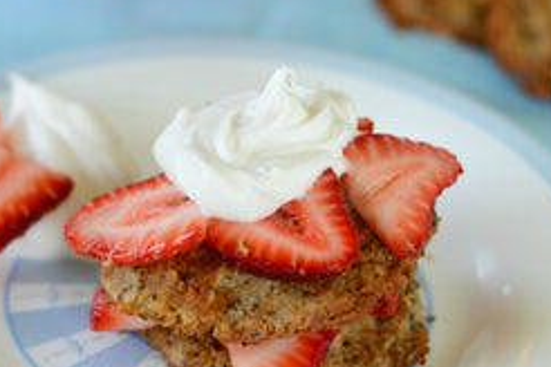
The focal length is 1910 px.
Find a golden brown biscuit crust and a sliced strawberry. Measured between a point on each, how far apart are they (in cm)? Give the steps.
Golden brown biscuit crust: at (254, 296), depth ≈ 52.9 cm
Sliced strawberry: at (294, 236), depth ≈ 52.6 cm
Offset in the image plane ≈ 2.0 cm
Depth offset = 52.9 - 52.6 = 0.3 cm
Straight-line distance = sqrt(offset in the image plane^2 + depth offset^2) = sqrt(2.0^2 + 0.3^2) = 2.0 cm
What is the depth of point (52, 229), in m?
0.594
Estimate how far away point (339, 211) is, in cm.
53.5
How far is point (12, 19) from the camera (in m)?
0.739
